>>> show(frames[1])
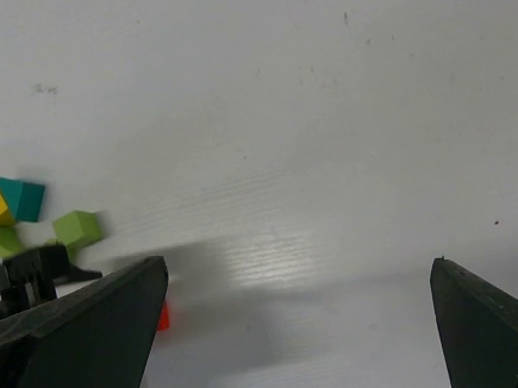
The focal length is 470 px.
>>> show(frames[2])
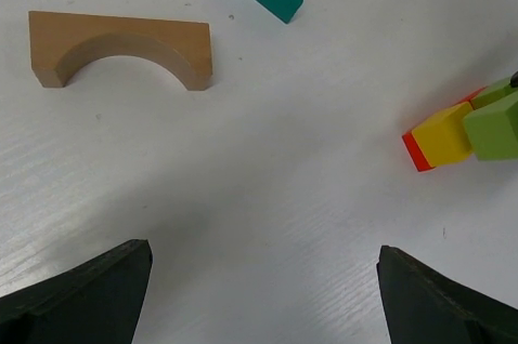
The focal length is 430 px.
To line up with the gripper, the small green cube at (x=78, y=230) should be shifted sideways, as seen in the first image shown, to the right.
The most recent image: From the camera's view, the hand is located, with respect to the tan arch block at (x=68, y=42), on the right.
